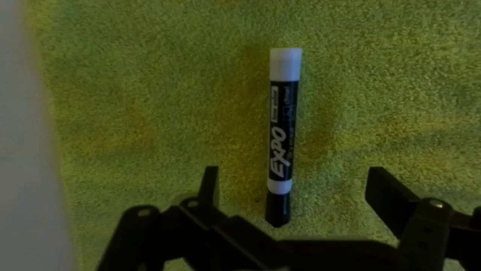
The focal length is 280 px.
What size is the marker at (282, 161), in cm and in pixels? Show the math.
Physical span ≈ 12.2 cm
Opposite edges: (281, 226), (285, 48)
Span in the image = sqrt((285 - 281)^2 + (226 - 48)^2) = 178 px
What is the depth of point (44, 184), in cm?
24.1
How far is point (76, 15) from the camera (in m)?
0.189
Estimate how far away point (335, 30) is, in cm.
16.5
